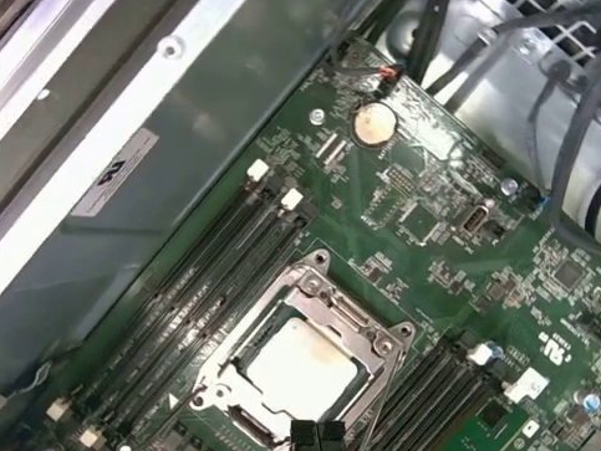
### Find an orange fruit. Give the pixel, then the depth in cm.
There isn't an orange fruit in this view.

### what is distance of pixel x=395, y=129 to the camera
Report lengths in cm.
Maybe 24.2 centimetres.

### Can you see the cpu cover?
Yep.

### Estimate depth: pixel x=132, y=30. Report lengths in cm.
I'd estimate 9.4 centimetres.

